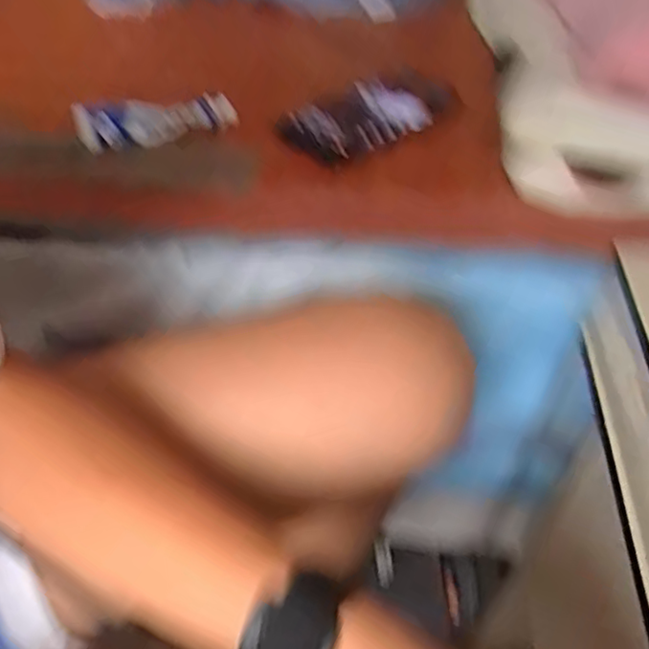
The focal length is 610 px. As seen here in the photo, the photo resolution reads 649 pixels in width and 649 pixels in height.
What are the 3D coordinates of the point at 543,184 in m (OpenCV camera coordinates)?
(0.172, -0.110, 0.482)

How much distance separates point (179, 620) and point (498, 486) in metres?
0.399

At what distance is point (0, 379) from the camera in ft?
0.926

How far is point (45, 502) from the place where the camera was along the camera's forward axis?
0.277 meters

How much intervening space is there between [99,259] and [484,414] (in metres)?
0.343

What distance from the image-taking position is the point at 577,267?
397 mm

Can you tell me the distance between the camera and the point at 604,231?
439mm

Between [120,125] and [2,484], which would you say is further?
[120,125]

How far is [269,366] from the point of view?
1.166 feet

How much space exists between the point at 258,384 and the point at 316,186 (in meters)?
0.190

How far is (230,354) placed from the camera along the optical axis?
0.358 m

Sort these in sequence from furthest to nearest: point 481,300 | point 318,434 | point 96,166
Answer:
point 96,166 → point 481,300 → point 318,434

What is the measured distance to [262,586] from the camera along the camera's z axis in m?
0.245

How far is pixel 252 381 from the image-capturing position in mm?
352

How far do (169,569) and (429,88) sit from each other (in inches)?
20.14

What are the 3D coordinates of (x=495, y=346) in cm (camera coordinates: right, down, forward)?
(13.1, 1.7, 47.1)

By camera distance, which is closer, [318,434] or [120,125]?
[318,434]

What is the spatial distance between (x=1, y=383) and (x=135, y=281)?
17.8cm

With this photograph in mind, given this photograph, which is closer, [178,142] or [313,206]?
[313,206]

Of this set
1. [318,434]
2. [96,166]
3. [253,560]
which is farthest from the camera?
[96,166]

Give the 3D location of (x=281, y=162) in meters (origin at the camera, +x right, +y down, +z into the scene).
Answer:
(-0.035, -0.132, 0.498)

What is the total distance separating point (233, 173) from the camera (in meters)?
0.490

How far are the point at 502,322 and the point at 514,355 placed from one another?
0.120 feet
